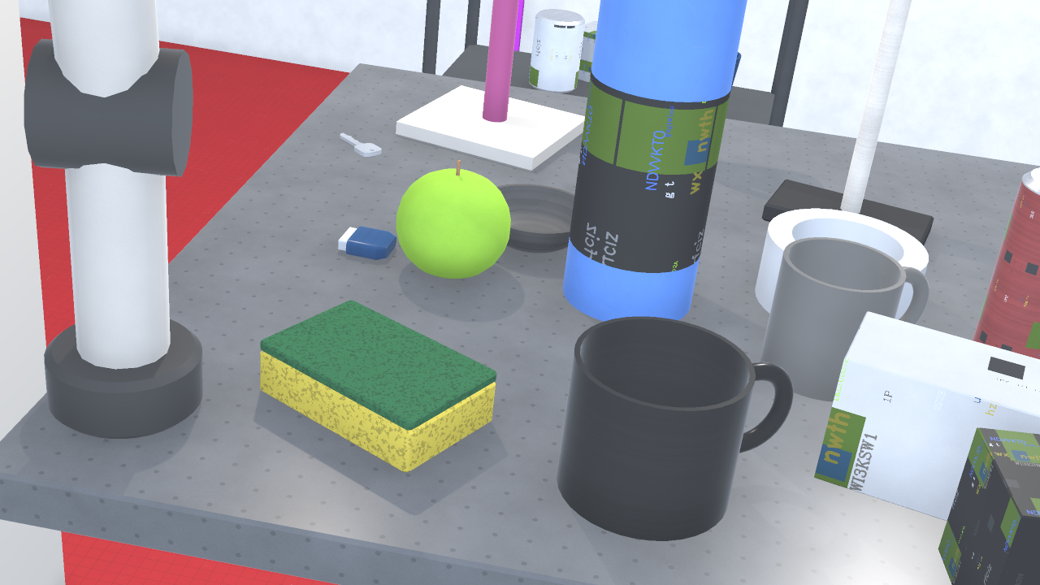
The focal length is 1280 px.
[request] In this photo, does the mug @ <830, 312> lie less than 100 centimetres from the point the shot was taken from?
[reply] Yes
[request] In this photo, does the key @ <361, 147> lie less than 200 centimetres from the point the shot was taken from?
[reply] Yes
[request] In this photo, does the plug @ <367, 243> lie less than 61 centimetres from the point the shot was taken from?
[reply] No
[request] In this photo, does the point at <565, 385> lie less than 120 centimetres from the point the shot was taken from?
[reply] Yes
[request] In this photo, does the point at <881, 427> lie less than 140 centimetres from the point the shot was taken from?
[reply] Yes
